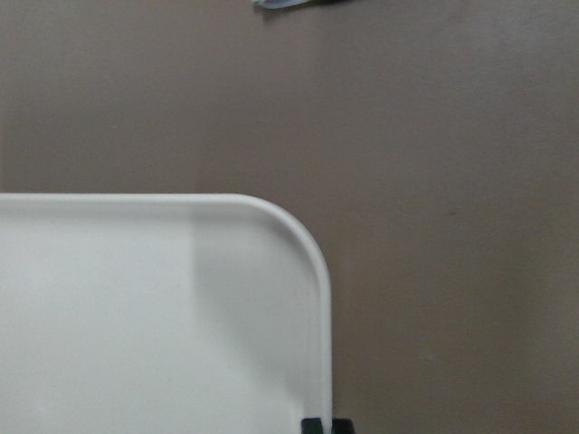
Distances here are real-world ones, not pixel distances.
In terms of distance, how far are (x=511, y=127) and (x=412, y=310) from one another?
130 mm

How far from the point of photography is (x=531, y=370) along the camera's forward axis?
250mm

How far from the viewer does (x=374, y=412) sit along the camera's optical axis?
28.1 centimetres

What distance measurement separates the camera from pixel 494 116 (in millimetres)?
258

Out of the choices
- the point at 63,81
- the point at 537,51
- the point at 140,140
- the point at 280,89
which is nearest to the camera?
the point at 537,51

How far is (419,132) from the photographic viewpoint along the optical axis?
273 mm

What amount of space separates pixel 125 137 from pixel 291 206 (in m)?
0.16

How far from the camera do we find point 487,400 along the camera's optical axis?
0.847 ft

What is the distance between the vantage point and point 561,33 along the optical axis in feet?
0.81

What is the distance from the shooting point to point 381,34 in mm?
281

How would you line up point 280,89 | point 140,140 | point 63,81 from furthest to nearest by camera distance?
point 63,81 > point 140,140 > point 280,89

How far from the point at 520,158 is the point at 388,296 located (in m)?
0.12

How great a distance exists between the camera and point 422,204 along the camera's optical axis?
0.891 feet

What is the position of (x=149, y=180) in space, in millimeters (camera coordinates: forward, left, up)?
(342, 115, 29)

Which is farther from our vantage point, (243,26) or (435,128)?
(243,26)

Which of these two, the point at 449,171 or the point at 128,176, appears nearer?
the point at 449,171

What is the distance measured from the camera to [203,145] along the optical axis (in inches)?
12.84

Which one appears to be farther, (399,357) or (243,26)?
(243,26)

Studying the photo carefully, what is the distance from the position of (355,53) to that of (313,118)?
0.05 m

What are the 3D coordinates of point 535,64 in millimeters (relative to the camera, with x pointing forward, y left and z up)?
(251, -147, 91)

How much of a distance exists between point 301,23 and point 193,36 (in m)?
0.09

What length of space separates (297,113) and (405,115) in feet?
0.25

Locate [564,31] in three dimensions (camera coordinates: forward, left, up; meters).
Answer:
(0.246, -0.162, 0.109)
